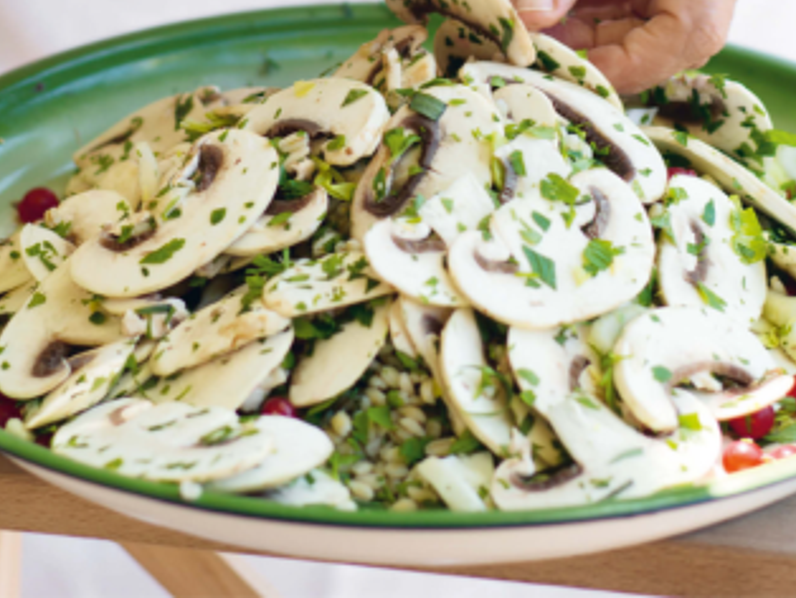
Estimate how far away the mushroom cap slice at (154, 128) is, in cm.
71.2
